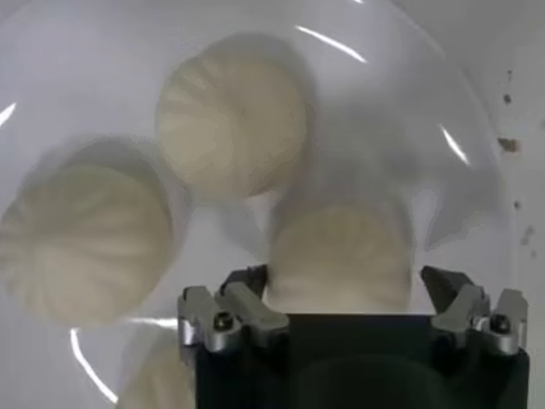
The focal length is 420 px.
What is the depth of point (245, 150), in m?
0.21
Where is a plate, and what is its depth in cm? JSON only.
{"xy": [55, 87], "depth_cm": 22.3}
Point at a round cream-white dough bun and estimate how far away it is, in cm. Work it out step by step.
Location: (83, 234)
Opposite edges: (8, 208), (155, 282)
Apparent span = √((155 - 8)² + (282 - 208)²) = 165 px
Physical span ≈ 7.5 cm
Depth = focal length · physical span / apparent span = 420 · 7.5 / 165 = 19.1 cm
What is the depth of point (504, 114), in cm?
26.6
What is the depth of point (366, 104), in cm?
24.8
